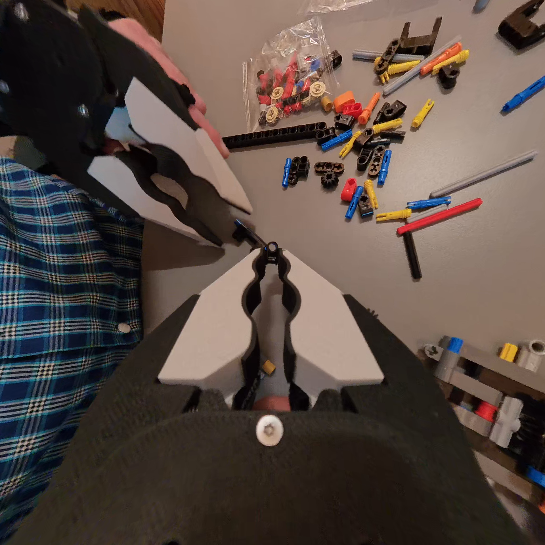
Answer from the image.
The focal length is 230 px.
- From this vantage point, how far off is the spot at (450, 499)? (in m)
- 0.041 metres
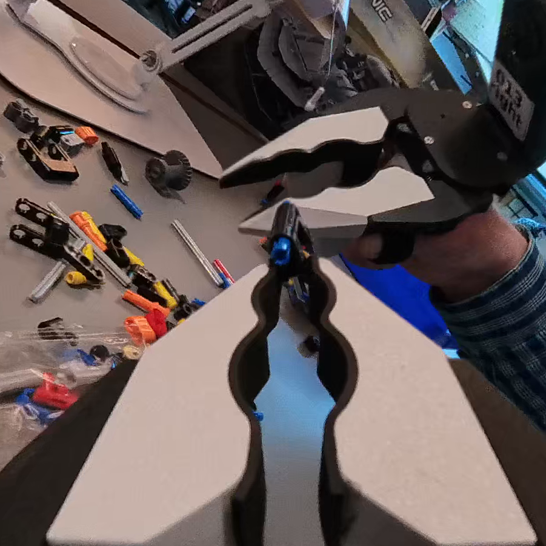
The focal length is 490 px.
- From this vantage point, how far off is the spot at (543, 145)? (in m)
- 0.271 metres
